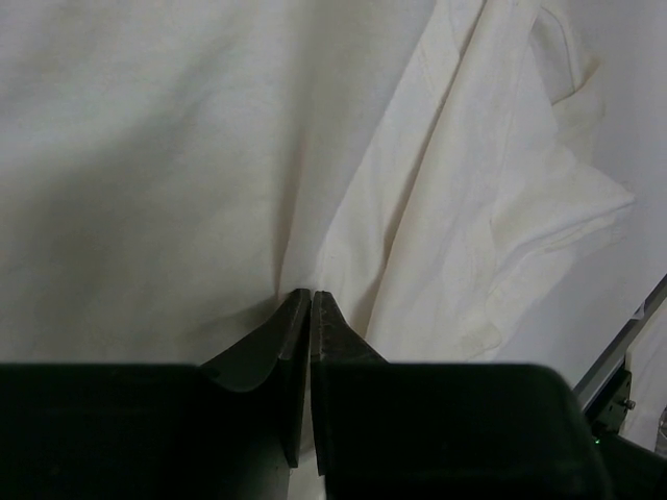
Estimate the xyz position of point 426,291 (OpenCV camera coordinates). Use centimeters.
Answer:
(4.5, 1.7, 18.3)

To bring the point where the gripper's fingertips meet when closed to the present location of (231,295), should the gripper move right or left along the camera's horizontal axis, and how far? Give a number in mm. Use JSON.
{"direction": "left", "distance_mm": 25}

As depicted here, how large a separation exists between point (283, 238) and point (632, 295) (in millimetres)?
399

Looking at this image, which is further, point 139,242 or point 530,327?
point 530,327

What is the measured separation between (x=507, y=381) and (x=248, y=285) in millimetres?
110

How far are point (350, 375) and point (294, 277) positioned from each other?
0.364ft

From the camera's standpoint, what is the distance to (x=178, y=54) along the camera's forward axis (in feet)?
0.35

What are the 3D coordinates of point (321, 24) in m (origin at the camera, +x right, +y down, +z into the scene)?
(-0.001, -0.073, 0.130)

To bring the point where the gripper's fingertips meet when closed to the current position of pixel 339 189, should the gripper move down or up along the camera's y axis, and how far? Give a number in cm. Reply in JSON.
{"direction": "up", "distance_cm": 4.0}

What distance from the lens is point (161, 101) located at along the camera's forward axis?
0.352ft

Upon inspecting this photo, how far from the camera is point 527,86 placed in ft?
0.64

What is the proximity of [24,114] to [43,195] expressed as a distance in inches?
0.73

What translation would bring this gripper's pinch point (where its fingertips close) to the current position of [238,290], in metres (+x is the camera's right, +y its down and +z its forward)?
(-0.023, -0.005, -0.015)

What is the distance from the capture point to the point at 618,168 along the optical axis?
29.9cm

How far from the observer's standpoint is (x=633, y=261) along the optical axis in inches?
14.53

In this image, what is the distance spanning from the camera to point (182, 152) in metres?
0.11

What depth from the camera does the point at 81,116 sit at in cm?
9.8

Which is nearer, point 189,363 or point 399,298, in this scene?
point 189,363

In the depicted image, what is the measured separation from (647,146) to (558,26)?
0.631 feet

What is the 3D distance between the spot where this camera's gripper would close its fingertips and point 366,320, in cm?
3.2

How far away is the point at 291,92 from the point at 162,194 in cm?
5.2

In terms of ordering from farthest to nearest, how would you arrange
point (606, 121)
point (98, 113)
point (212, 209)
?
1. point (606, 121)
2. point (212, 209)
3. point (98, 113)

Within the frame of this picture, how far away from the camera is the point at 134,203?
110 millimetres

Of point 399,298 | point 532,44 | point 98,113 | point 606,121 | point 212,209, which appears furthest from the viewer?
point 606,121

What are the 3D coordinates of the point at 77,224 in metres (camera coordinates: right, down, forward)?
(-0.063, -0.007, 0.103)

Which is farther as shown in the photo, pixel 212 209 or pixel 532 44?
pixel 532 44

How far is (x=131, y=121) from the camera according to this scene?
0.10 m
